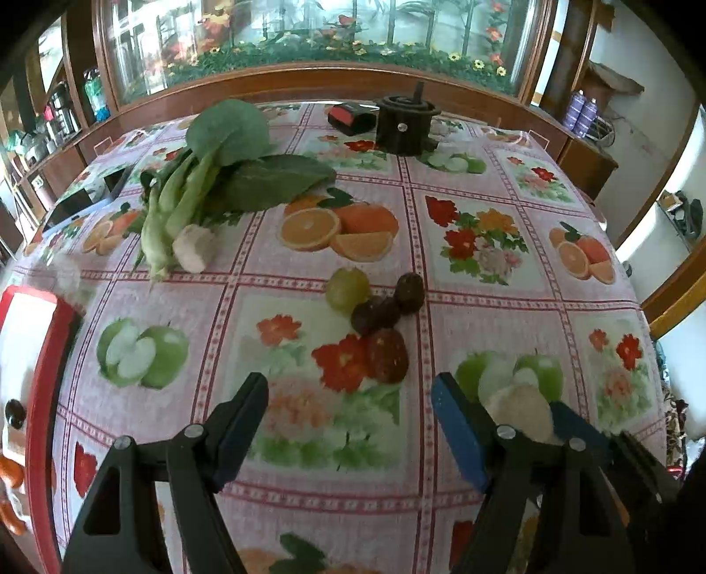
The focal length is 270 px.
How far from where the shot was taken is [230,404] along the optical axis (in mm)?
85

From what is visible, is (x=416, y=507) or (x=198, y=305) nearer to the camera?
(x=416, y=507)

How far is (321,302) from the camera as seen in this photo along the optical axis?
0.529 ft

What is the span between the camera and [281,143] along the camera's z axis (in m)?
0.266

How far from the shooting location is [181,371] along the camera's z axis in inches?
5.17

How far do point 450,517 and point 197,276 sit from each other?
0.213 metres

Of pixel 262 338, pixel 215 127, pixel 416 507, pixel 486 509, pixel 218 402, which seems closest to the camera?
pixel 486 509

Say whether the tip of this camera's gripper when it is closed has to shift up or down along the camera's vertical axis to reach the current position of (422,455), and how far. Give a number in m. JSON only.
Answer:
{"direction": "down", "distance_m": 0.042}

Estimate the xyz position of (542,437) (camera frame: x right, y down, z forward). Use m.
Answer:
(0.095, 0.066, 0.097)

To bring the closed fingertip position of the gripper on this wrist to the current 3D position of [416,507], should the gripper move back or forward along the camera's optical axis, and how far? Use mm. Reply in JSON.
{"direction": "back", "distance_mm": 26}

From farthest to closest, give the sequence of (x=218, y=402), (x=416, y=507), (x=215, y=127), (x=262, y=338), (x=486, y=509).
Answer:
(x=215, y=127)
(x=262, y=338)
(x=218, y=402)
(x=416, y=507)
(x=486, y=509)

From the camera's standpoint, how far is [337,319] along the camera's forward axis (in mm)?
156

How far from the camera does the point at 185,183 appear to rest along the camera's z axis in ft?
0.555

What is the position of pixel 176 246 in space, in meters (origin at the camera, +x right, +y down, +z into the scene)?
(-0.112, -0.037, 0.148)

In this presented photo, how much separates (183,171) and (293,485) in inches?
9.16

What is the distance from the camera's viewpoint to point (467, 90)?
2.400ft

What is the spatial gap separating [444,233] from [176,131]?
16.41 inches

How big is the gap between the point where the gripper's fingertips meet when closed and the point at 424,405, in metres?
0.044

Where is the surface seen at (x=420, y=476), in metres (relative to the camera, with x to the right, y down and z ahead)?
(0.036, 0.086, 0.114)

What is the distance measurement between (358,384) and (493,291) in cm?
11.6

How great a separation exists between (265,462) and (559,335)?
0.207m

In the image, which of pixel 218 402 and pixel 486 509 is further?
pixel 218 402

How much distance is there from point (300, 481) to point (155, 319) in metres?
0.135

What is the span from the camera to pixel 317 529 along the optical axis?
0.318 ft

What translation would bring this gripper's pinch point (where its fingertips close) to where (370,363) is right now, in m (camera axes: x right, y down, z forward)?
(0.011, -0.004, 0.007)

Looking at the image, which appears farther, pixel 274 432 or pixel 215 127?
pixel 215 127

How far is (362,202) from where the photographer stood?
21.3cm
